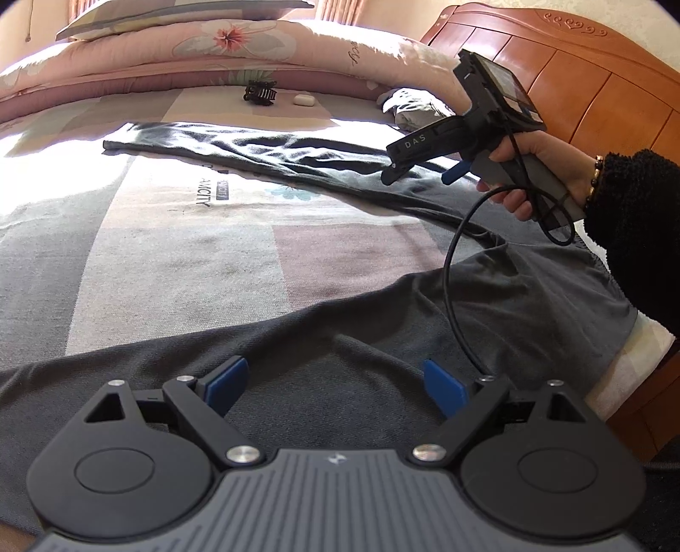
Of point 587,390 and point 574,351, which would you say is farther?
point 574,351

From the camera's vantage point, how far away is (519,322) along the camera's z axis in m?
0.27

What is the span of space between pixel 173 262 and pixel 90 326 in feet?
0.29

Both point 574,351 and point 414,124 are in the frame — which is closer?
point 574,351

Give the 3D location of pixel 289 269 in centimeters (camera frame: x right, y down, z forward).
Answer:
(-3.9, -1.4, 25.9)

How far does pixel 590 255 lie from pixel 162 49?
1013 millimetres

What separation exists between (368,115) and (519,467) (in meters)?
0.76

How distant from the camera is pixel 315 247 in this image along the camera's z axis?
0.29 meters

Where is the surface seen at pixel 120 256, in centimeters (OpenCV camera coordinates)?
(-18.3, -2.5, 22.2)

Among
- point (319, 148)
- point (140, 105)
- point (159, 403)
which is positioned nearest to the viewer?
point (159, 403)

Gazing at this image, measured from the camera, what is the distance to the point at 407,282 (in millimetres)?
249

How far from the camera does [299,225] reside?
308 mm

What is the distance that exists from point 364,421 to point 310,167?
316 mm

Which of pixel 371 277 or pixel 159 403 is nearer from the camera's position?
pixel 159 403

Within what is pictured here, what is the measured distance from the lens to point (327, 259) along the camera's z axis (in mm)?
278

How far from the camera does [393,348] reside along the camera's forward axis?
8.63 inches

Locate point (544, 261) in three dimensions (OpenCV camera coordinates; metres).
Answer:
(0.281, -0.034, 0.361)

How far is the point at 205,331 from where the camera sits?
18.8cm

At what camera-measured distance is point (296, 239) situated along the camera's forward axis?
291 mm

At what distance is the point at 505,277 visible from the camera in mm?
308

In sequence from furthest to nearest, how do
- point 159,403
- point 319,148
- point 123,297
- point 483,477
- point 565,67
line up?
1. point 565,67
2. point 319,148
3. point 123,297
4. point 159,403
5. point 483,477

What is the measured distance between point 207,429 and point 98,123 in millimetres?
655

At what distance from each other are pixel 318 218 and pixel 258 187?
0.09 metres
